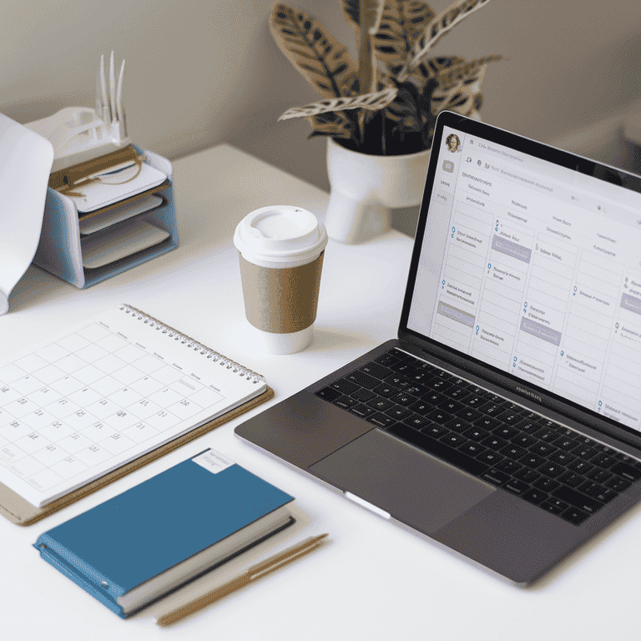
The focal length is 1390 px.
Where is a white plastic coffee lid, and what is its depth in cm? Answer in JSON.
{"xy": [280, 234], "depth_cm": 137.8}
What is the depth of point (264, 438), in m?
1.308
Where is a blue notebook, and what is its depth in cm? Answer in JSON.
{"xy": [167, 532], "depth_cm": 118.7}
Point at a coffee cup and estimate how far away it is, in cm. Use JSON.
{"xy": [280, 274], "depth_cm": 137.2}
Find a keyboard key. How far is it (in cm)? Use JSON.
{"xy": [439, 449], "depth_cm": 129.3}
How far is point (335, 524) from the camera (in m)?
1.232
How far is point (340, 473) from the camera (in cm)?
127.0
